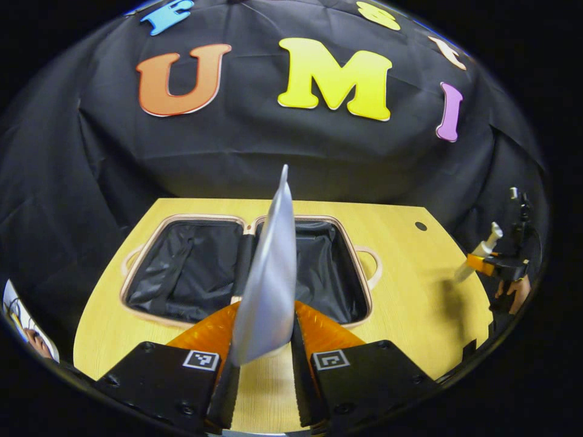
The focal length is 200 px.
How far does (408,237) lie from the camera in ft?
1.763

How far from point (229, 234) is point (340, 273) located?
0.851 feet

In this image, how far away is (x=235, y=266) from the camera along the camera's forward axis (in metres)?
0.332

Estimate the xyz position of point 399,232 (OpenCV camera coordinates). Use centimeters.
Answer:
(35.5, 4.8, 55.6)

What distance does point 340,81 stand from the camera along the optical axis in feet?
1.266

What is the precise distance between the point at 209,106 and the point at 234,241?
1.384ft

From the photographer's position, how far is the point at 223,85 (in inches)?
14.82

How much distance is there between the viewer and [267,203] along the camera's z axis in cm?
61.9

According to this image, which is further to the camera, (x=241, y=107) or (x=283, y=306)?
(x=241, y=107)

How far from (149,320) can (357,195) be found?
703mm

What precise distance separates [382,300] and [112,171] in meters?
0.926

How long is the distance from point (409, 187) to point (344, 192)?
10.91 inches

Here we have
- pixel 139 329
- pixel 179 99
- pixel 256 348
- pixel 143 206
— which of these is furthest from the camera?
pixel 143 206

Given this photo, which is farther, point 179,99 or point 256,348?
point 179,99

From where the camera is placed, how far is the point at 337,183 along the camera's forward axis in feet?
1.975

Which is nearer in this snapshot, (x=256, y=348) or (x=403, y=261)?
(x=256, y=348)

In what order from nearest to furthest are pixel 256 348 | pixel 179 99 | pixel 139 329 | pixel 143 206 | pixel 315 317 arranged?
pixel 256 348, pixel 315 317, pixel 139 329, pixel 179 99, pixel 143 206

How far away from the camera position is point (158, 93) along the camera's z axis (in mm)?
343

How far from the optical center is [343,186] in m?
0.611

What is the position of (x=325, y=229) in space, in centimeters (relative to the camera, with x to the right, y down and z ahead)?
(8.4, 3.1, 47.3)

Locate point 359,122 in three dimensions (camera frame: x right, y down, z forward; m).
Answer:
(0.204, -0.310, 0.468)

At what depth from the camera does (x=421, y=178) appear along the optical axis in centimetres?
60.3

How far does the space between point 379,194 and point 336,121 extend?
32.9 centimetres
